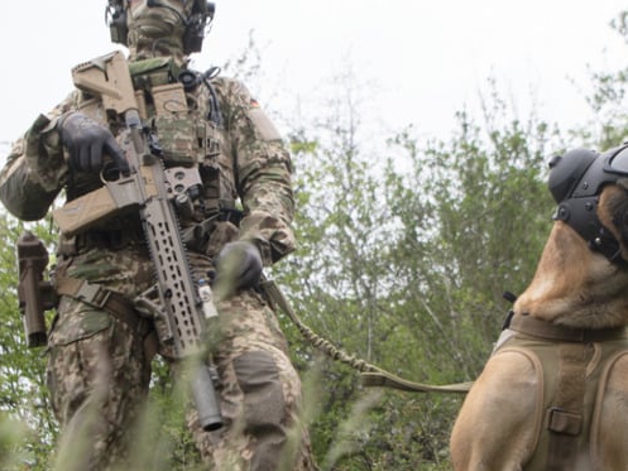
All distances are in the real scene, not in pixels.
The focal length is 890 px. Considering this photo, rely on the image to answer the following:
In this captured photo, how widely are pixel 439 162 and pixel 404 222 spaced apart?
0.63m

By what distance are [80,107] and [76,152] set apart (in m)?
0.50

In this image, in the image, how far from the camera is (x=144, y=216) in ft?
10.8

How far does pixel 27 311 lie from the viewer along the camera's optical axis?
356 centimetres

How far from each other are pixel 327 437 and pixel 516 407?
11.6ft

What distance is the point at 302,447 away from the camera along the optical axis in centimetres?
294

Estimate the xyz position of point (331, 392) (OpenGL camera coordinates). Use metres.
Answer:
(0.13, -1.14, -6.44)

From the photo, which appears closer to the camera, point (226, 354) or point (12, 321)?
point (226, 354)

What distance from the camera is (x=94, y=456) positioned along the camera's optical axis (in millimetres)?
3019

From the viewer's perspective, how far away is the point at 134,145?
3474 millimetres

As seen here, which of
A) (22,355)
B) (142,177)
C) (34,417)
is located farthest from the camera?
(22,355)

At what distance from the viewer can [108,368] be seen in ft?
10.4

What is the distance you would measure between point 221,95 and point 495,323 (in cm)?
379

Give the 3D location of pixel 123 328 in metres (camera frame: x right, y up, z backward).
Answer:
(-0.71, -0.35, -3.30)

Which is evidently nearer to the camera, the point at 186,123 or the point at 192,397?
the point at 192,397

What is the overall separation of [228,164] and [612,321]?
172 cm

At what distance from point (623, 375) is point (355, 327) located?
15.0 ft

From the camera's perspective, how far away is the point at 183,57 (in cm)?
425

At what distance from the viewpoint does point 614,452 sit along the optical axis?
2.72 metres

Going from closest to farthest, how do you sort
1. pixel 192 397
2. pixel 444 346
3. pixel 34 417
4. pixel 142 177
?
pixel 34 417
pixel 192 397
pixel 142 177
pixel 444 346

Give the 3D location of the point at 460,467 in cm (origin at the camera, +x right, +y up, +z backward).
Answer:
(46, -73, -277)

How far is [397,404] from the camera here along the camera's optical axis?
5.73m
